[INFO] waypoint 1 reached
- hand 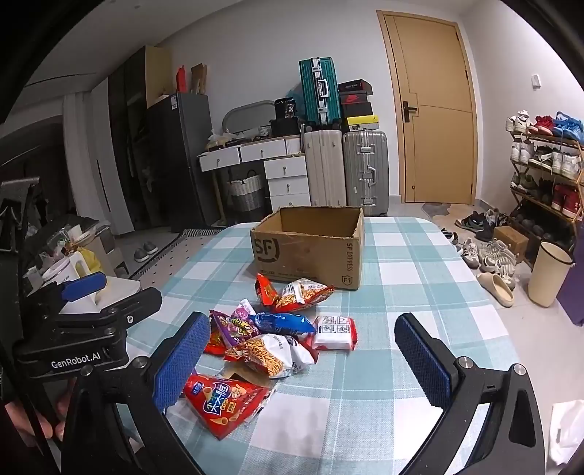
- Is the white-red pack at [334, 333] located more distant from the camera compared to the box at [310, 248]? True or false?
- false
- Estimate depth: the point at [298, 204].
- around 1.85 m
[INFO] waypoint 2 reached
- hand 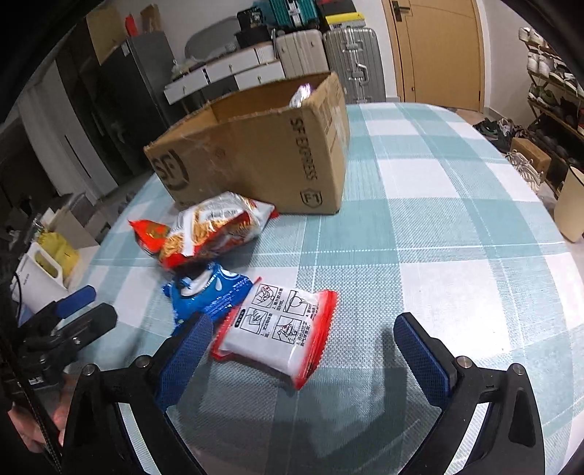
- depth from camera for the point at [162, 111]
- around 1.27 m
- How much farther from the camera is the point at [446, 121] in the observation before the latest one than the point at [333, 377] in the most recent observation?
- 1.45 m
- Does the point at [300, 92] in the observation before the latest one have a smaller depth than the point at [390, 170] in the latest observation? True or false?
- false
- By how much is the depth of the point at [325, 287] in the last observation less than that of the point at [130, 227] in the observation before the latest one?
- 2.14 m
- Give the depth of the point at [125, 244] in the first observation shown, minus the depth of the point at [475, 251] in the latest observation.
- 1.93 m
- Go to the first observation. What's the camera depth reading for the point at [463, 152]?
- around 1.66 m
